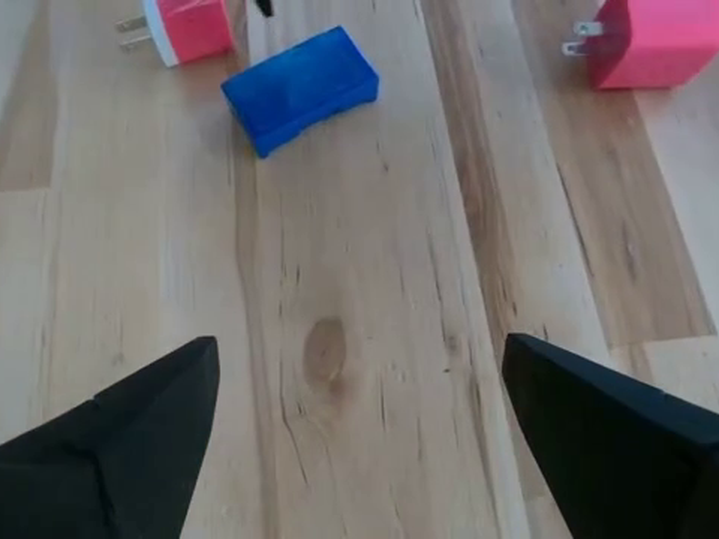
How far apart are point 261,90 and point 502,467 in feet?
0.593

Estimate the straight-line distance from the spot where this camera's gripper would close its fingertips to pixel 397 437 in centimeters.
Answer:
8.8

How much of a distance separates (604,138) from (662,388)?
0.361ft

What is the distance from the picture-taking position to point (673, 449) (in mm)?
65

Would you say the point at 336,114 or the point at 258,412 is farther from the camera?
the point at 336,114

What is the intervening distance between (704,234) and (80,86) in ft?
0.958

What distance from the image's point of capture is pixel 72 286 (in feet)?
0.646

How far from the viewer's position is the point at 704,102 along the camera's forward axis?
23.3 centimetres

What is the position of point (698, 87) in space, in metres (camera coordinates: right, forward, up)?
(0.157, 0.236, 0.085)

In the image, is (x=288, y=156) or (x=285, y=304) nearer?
(x=285, y=304)

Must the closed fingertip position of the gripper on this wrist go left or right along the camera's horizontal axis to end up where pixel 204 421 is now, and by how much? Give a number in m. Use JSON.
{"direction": "left", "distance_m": 0.033}

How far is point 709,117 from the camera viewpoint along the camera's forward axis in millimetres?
231

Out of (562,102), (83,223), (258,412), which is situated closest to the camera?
(258,412)

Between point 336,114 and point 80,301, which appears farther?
point 336,114

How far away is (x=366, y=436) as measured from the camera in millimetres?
184

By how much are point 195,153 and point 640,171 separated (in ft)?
0.653

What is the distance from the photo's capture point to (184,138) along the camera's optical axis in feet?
0.722

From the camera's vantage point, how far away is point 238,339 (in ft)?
0.633

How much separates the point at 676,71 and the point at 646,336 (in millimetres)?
116

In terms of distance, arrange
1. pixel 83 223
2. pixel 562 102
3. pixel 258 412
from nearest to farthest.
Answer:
pixel 258 412 < pixel 83 223 < pixel 562 102

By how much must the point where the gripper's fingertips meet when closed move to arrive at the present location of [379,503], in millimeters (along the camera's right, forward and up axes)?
(4, 67, -67)

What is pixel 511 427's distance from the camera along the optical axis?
187mm

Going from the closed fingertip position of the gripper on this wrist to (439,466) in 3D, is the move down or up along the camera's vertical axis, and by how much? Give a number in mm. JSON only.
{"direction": "down", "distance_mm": 54}

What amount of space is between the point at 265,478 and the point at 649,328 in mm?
161

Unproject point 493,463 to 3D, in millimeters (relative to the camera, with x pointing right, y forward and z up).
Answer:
(49, 183, -72)

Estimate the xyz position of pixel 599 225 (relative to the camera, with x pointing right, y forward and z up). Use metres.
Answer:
(0.101, 0.213, 0.019)

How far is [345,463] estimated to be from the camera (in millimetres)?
181
